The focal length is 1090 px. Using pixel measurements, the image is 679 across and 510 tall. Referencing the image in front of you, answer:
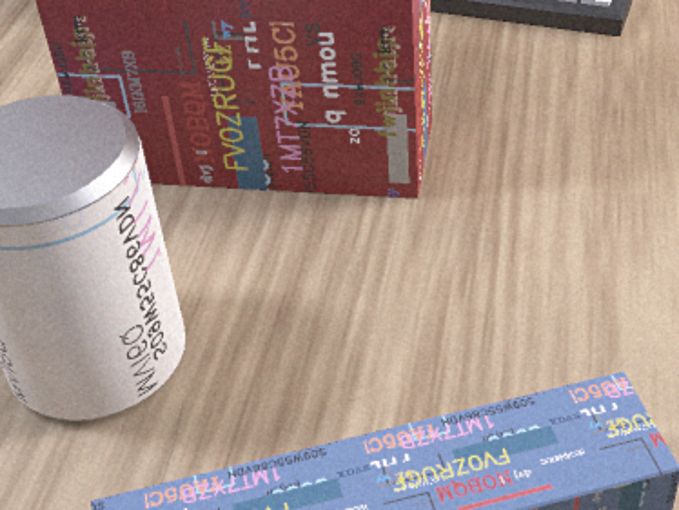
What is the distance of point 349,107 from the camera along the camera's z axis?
494 millimetres

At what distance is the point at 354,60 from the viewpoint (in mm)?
476

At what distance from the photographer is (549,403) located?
38.4cm

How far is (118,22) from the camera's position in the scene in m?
0.484

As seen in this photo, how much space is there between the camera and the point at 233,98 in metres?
0.501

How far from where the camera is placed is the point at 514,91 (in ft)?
1.919

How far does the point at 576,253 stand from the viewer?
0.489 metres

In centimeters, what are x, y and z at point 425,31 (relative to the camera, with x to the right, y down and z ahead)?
(4.1, -10.5, 51.0)

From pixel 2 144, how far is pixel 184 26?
0.119 meters

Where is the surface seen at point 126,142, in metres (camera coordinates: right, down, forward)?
(-0.075, -0.040, 0.388)

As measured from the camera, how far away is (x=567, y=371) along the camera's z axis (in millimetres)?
439

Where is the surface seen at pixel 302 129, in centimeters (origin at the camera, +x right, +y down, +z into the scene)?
(-1.7, -5.8, 50.7)

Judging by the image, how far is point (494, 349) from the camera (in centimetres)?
45.0
